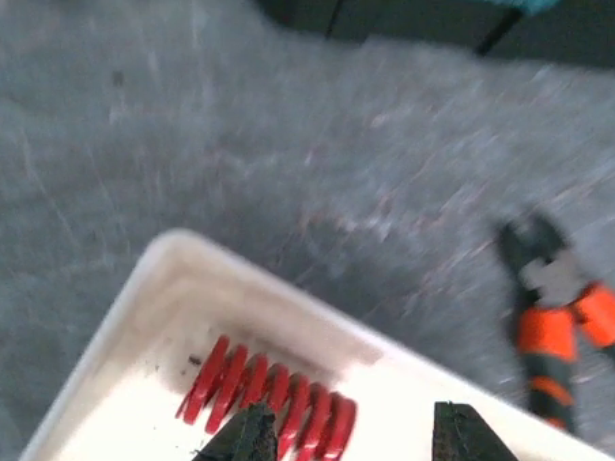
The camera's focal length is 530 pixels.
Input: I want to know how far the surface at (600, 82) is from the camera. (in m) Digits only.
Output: 0.255
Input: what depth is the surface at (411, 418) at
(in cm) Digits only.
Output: 19.5
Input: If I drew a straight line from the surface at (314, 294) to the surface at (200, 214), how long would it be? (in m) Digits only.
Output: 0.052
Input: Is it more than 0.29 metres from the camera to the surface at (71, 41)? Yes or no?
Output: no
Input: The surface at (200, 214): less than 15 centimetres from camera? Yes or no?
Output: no
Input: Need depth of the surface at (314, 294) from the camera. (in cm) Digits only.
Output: 20.4
